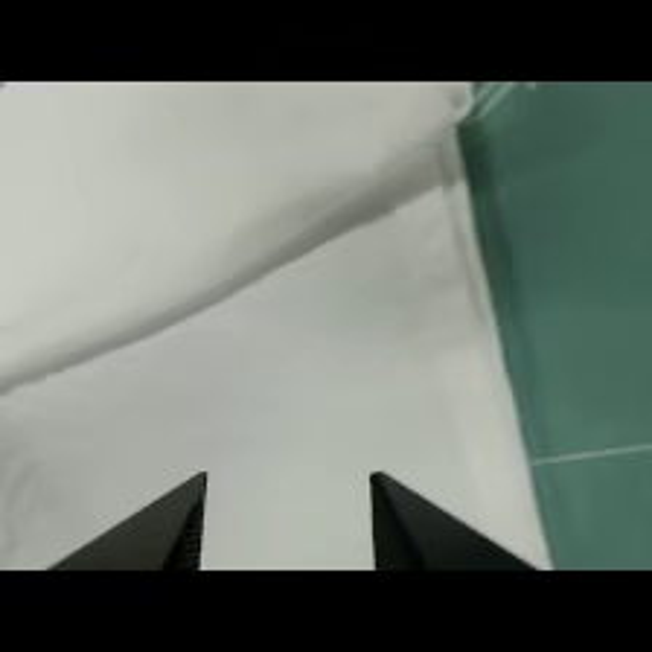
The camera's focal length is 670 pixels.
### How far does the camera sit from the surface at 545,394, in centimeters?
Maybe 22.3cm.

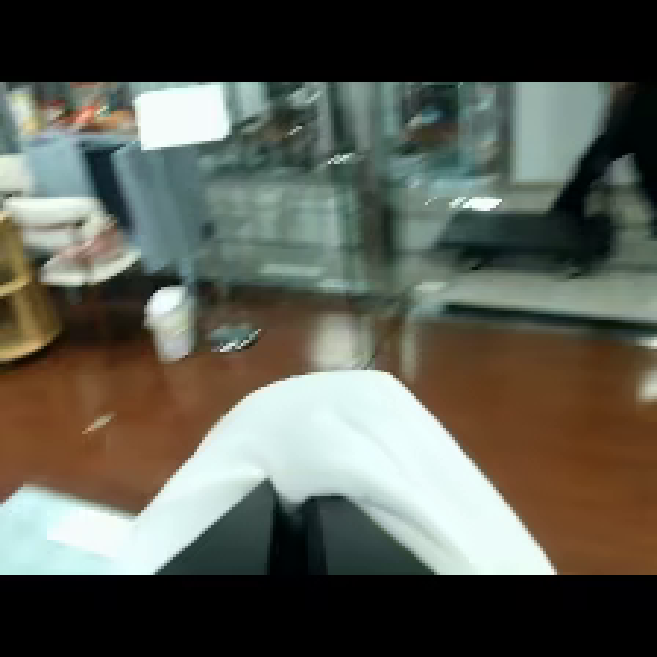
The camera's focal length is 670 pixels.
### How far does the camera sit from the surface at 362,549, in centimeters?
Maybe 14.2cm.

